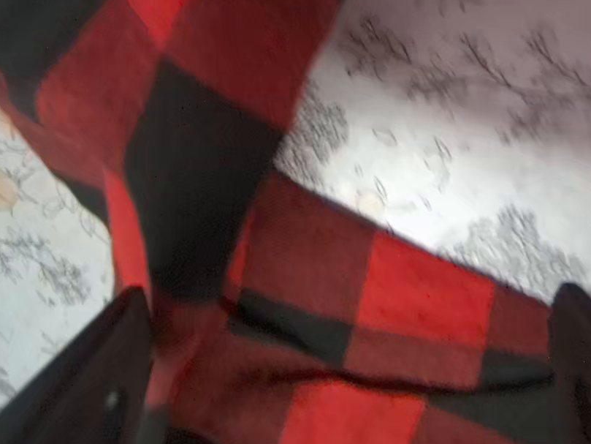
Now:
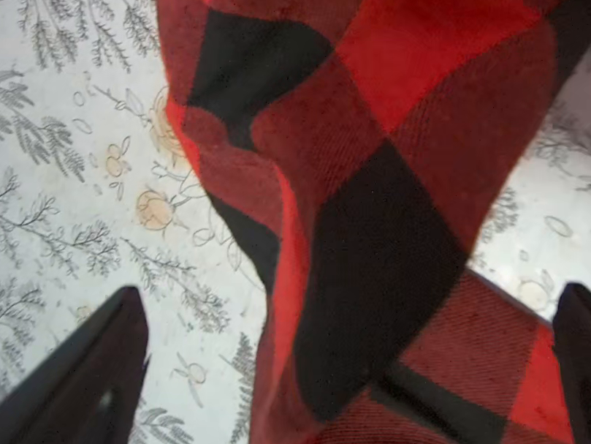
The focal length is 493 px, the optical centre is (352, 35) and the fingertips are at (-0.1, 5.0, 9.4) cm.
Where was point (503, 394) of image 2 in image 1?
[348, 301]
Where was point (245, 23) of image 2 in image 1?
out of view
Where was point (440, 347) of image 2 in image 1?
[289, 269]
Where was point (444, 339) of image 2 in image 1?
[291, 261]
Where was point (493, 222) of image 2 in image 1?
[325, 140]
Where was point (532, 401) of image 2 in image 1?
[375, 302]
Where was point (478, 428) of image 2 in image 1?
[329, 338]
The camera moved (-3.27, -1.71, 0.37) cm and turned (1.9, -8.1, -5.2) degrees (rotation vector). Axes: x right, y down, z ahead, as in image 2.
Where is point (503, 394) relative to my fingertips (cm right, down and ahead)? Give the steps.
In image 1: (348, 301)
Lens distortion: small
With the camera's turn undone = (348, 301) rotated by (-1.9, 8.1, 5.2) degrees = (393, 326)
Shift in x = 393 - 503 = -110 px
Pixels from centre = 393 - 352 = 41 px
Depth = (focal length * move right - pixels from centre * move ahead) / shift = (493 * (-3.27) - 41 * 0.37) / (-110) = (-1612.11 - 15.17) / (-110) = -1627.28 / (-110) = 14.8 cm
Right of the camera: about 4.6 cm
Down from the camera: about 10.1 cm
From the fingertips = (right, down, depth) - fingertips = (4.6, 10.1, 14.8) - (-0.1, 5.0, 9.4) = (4.7, 5.1, 5.4) cm
Between the fingers? no
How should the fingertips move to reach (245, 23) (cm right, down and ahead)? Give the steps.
In image 1: out of view, so can't triangulate
Depth: about 11.7 cm
Right of the camera = (x - centre x) * depth / focal length = (245 - 352) * 11.7 / 493 = -2.5 cm
Down from the camera = (y - centre y) * depth / focal length = (23 - 35) * 11.7 / 493 = -0.3 cm
From the fingertips = (right, down, depth) - fingertips = (-2.5, -0.3, 11.7) - (-0.1, 5.0, 9.4) = (-2.4, -5.3, 2.3) cm
Between the fingers? no
